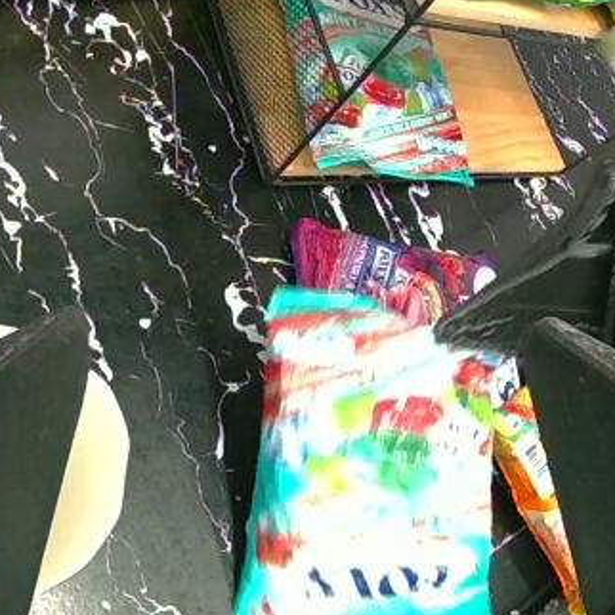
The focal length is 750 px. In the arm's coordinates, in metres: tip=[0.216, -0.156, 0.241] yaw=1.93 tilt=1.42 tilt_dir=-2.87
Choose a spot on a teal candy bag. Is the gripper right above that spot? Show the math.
Teal candy bag: pixel (365, 486)
Going straight down, the gripper lands at: (123, 459)
Error right in the picture: about 0.139 m
Error up in the picture: about 0.019 m (as if seen from straight overhead; perspective puts the point's pixel below the landing spot)
Picture right, in the arm's axes = (cos(yaw), sin(yaw)) = (cos(1.93), sin(1.93)) = (-0.352, 0.936)
Picture up, in the arm's axes = (-sin(yaw), cos(yaw)) = (-0.936, -0.352)
Move = error right * picture right + error up * picture up = 0.139 * (-0.352, 0.936) + 0.019 * (-0.936, -0.352) = (-0.067, 0.123) m
New position = tip + move = (0.216, -0.156) + (-0.067, 0.123) = (0.149, -0.033) m
Length of the move = sqrt((-0.067)^2 + 0.123^2) = 0.140 m
Lined up (within 0.02 m)? 0.140 >= 0.02, so no
